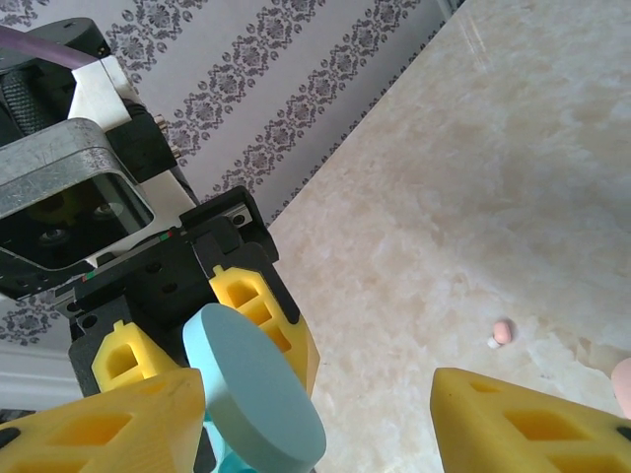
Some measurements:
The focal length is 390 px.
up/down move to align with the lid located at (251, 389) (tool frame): Down 0.7 cm
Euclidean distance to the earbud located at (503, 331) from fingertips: 32.7 cm
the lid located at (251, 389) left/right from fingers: Left 1.7 cm
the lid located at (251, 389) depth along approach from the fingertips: 0.6 cm
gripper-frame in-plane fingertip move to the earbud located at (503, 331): Right 17.7 cm; down 16.3 cm
